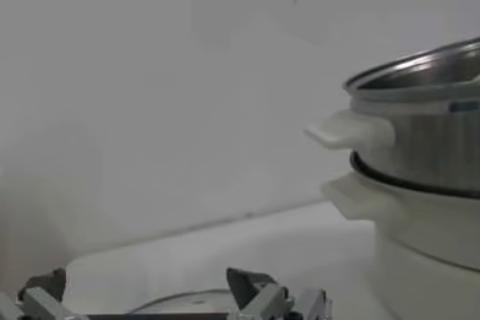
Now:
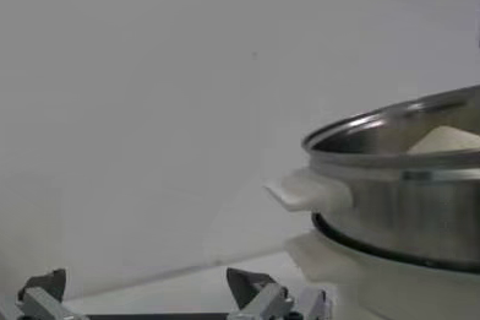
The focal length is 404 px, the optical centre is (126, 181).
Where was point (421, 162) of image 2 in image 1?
[470, 92]
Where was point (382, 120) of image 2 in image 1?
[431, 62]
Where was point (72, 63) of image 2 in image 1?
[107, 14]
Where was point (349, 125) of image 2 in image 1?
[396, 68]
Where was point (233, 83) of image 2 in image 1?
[271, 32]
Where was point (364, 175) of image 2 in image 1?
[409, 110]
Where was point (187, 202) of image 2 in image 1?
[222, 155]
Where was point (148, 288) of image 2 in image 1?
[182, 238]
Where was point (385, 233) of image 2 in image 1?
[427, 168]
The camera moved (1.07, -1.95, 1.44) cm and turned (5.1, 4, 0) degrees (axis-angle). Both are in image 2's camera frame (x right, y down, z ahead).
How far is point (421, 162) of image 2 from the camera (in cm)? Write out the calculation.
Same point in image 1: (470, 92)
Lens distortion: too large to triangulate
Depth by eye ~ 23.2 cm
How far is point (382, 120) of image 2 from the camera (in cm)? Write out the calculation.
Same point in image 1: (431, 62)
Lens distortion: too large to triangulate
Depth by eye ~ 42.2 cm
